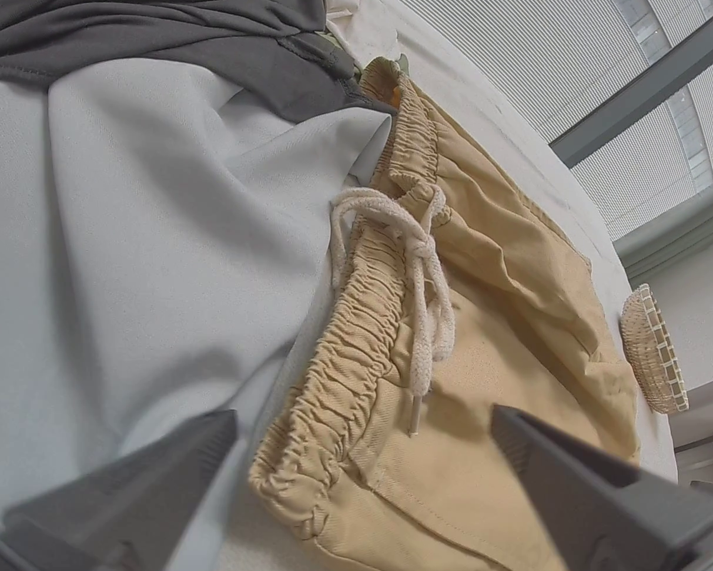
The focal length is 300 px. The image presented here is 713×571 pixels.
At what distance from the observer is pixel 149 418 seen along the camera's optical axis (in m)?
0.07

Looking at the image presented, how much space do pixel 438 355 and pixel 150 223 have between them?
11.6cm

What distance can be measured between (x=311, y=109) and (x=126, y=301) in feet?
0.43

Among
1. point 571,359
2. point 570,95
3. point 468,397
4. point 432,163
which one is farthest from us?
point 570,95

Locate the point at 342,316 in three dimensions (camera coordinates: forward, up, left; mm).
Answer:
(118, -12, 5)

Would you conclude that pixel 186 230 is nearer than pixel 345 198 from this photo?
Yes

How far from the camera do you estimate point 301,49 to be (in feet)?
0.48

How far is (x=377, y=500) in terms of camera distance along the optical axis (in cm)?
10.4

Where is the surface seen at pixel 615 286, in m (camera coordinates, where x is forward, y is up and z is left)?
(0.640, -0.015, -0.668)

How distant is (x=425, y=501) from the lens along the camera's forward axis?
111 millimetres

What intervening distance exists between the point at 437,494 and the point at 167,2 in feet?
0.80

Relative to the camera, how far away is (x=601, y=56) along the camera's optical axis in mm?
828

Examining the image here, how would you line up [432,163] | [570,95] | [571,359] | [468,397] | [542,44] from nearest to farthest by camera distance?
[468,397] < [432,163] < [571,359] < [542,44] < [570,95]

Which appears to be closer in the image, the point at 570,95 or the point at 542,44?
the point at 542,44

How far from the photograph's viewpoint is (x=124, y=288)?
0.07 m

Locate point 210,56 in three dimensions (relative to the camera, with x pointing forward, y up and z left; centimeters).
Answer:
(9.9, 9.4, 6.2)

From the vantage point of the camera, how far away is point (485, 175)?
179mm

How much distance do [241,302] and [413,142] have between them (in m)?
0.14

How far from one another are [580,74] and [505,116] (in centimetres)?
80.1

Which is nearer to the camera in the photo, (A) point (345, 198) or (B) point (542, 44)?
(A) point (345, 198)

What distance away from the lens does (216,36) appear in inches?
4.00

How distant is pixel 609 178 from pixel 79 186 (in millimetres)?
1818

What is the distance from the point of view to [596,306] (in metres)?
0.39
